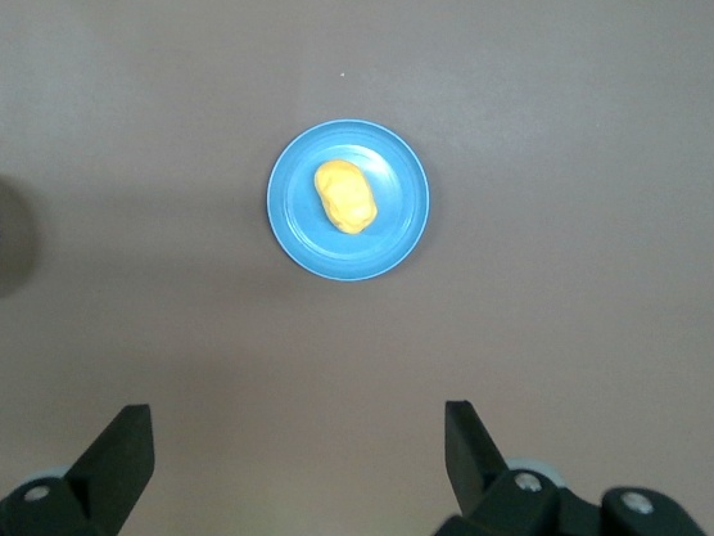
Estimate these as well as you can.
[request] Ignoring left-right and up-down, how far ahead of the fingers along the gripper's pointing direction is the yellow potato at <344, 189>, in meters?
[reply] 0.415 m
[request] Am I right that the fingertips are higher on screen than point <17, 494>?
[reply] Yes
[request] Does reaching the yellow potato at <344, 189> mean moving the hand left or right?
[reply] Right
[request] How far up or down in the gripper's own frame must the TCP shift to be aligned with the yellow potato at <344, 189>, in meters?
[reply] 0.058 m up
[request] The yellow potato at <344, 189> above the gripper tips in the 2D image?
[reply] Yes
